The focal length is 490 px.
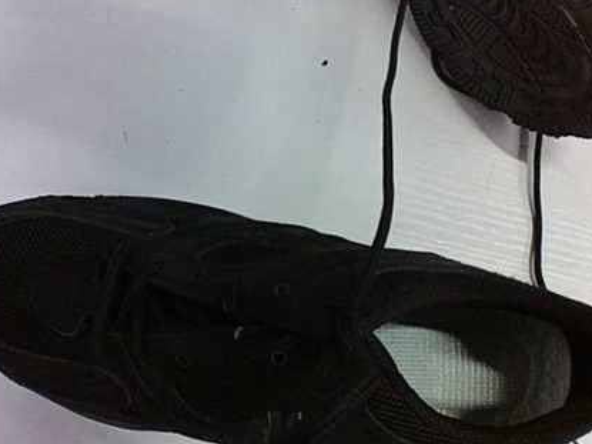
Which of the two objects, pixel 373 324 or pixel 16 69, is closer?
pixel 373 324

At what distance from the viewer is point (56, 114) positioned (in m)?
0.249

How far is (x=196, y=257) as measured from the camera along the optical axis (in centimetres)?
15.7

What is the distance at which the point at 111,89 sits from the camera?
0.846ft

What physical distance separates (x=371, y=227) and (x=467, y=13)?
137mm

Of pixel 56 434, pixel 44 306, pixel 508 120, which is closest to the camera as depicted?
pixel 44 306

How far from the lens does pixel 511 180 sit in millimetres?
269

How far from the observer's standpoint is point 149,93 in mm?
259

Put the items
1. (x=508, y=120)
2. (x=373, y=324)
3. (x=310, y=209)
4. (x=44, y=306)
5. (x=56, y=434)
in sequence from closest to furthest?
(x=373, y=324) → (x=44, y=306) → (x=56, y=434) → (x=310, y=209) → (x=508, y=120)

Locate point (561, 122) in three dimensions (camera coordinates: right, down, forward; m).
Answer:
(0.147, -0.053, 0.237)

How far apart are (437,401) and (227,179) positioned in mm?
148

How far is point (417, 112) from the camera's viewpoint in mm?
276

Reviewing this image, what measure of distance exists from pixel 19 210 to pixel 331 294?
129 millimetres

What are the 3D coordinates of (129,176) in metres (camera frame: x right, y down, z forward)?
(-0.087, -0.023, 0.242)

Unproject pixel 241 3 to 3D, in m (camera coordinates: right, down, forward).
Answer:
(-0.035, -0.140, 0.289)

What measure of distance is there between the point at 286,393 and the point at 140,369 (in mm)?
48

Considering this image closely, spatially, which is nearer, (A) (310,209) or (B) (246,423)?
(B) (246,423)

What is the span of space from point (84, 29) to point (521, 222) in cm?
29.0

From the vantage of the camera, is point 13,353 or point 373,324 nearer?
point 373,324

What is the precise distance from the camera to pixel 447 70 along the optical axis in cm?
28.4

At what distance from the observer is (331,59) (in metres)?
0.281

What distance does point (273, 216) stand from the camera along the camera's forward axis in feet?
0.804

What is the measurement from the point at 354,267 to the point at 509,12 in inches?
7.16
